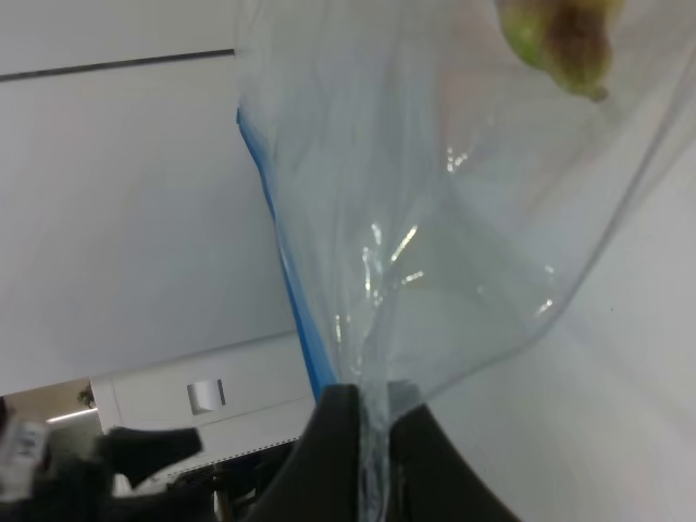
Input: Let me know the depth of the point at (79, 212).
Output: About 682 mm.
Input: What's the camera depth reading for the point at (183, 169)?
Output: Estimated at 688 mm.
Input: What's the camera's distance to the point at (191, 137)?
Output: Around 673 mm.
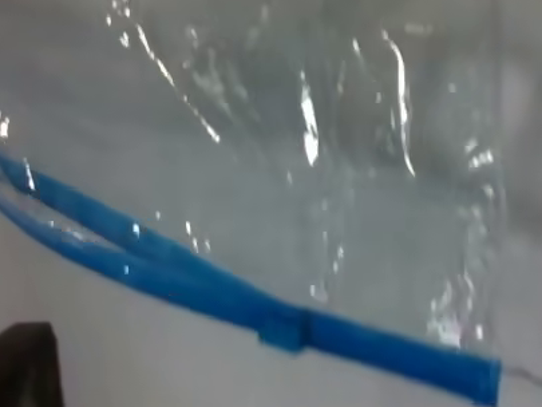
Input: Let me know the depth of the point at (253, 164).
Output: About 240 mm.
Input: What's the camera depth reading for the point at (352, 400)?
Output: Estimated at 225 mm.
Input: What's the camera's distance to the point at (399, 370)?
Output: Around 211 mm.
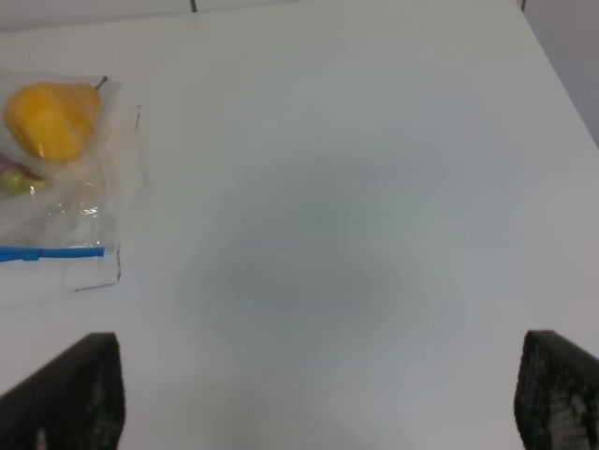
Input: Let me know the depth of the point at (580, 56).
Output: About 690 mm.
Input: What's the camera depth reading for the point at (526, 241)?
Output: Estimated at 465 mm.
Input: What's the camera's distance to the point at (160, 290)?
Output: Around 450 mm.
